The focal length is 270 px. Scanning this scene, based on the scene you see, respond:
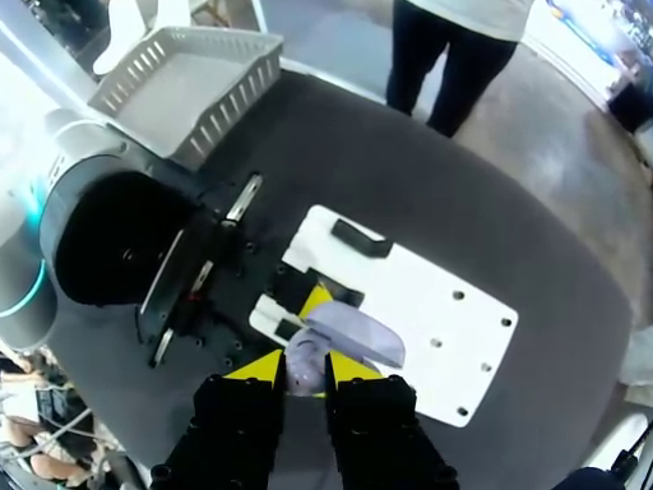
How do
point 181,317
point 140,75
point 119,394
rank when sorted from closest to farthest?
point 181,317 → point 119,394 → point 140,75

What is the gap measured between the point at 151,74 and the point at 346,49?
126.4 cm

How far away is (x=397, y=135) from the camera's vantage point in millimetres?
332

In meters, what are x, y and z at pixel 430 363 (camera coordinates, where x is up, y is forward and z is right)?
(-0.129, 0.264, 0.116)

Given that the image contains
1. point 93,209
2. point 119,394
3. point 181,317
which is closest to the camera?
point 93,209

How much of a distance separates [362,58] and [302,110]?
126.6 cm

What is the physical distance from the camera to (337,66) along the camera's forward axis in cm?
123.8

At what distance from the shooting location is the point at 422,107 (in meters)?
1.110

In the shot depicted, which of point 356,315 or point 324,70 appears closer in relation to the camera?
point 356,315

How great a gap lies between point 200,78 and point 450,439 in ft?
2.210

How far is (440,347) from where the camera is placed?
0.875ft

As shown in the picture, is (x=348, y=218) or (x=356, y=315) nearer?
(x=356, y=315)

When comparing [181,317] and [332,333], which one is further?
[181,317]

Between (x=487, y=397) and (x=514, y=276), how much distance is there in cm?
15.7

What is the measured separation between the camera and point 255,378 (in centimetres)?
8.4

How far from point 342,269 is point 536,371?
0.305m

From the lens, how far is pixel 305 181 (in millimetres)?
321

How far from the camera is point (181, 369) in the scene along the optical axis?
0.275 metres

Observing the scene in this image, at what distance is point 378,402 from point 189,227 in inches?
4.77

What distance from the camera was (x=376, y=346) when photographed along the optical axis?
0.102 meters

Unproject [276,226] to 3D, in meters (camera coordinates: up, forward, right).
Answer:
(0.022, 0.310, -0.058)

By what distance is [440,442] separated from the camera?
0.243m

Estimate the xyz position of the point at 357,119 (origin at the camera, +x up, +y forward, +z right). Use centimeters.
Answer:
(17.2, 33.9, 4.3)
